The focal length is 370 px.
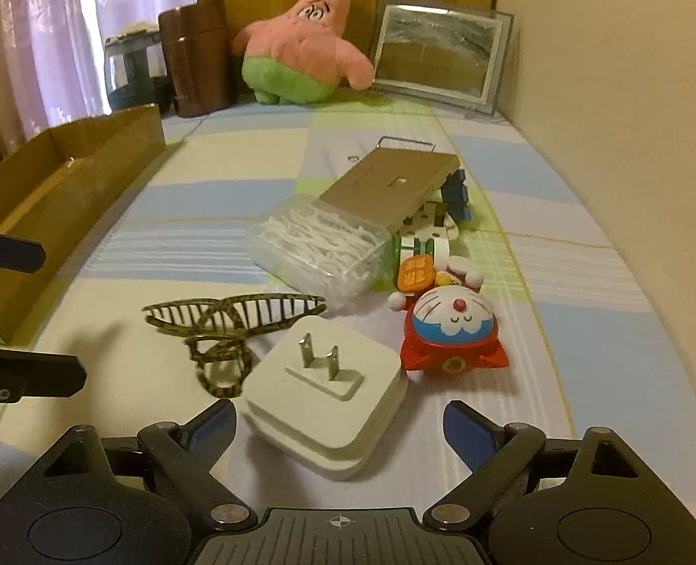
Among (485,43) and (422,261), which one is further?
(485,43)

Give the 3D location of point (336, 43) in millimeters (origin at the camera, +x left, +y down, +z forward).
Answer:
(15, -344, 461)

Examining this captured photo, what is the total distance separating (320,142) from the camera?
413 mm

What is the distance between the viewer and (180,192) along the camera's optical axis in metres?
0.338

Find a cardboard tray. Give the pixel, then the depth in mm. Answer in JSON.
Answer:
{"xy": [54, 189], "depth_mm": 243}

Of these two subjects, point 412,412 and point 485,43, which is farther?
point 485,43

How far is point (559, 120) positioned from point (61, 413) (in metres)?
0.539

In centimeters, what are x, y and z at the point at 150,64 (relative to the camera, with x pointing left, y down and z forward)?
(32.7, -37.7, 49.4)

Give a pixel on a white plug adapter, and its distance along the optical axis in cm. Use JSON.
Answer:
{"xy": [326, 395], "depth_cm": 15.1}

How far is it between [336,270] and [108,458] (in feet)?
0.531

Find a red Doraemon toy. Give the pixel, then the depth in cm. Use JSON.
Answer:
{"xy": [451, 330], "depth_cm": 16.1}

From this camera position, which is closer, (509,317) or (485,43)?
(509,317)

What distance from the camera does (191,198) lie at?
1.076ft

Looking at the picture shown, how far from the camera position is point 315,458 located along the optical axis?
14.2 cm

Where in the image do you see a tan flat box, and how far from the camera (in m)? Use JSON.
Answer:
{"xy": [396, 186], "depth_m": 0.262}

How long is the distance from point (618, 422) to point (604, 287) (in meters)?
0.118

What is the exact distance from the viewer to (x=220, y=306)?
0.206 m

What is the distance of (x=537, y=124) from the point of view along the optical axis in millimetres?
423

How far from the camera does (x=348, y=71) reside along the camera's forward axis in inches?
18.76

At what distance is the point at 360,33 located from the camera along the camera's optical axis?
0.535 m

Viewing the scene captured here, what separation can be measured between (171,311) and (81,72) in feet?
5.677
